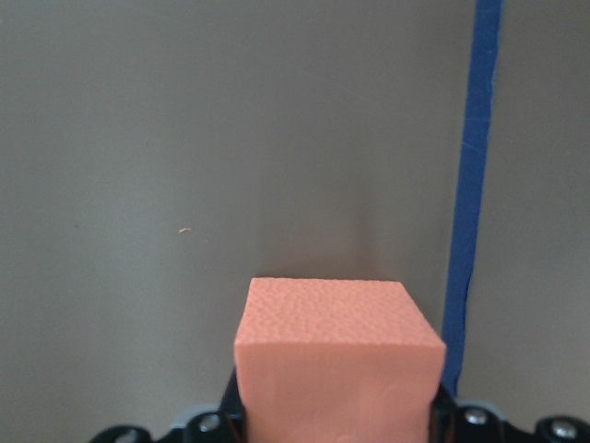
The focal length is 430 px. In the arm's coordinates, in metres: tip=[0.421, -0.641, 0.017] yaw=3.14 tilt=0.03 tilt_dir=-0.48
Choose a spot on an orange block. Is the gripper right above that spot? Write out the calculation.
Orange block: at (341, 357)
Going straight down, the gripper lands at: (328, 377)
Offset right in the image ≈ 0.003 m
Offset up in the image ≈ 0.025 m
Image right, in the arm's axes = (cos(yaw), sin(yaw)) = (cos(3.14), sin(3.14)) = (-1.000, 0.002)
Image up, in the arm's axes = (-sin(yaw), cos(yaw)) = (-0.002, -1.000)
Move = offset right × image right + offset up × image up = 0.003 × (-1.000, 0.002) + 0.025 × (-0.002, -1.000) = (-0.003, -0.025) m
New position = tip + move = (0.421, -0.641) + (-0.003, -0.025) = (0.418, -0.666) m
Length of the move = √((-0.003)² + (-0.025)²) = 0.025 m
Lined up (within 0.02 m)? 0.025 ≥ 0.02, so no
